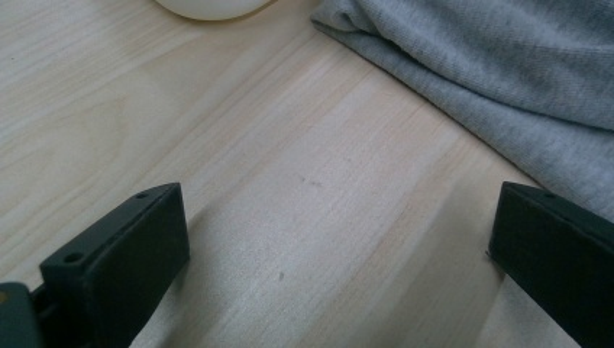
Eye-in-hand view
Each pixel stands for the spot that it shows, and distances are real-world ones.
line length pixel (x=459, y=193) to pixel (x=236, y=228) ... 76 millimetres
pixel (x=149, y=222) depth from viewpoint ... 69 millimetres
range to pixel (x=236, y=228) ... 101 millimetres
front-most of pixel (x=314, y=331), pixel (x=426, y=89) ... pixel (x=314, y=331)
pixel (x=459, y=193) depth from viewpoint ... 107 millimetres
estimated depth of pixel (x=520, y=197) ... 76 millimetres
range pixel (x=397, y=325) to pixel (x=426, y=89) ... 83 millimetres
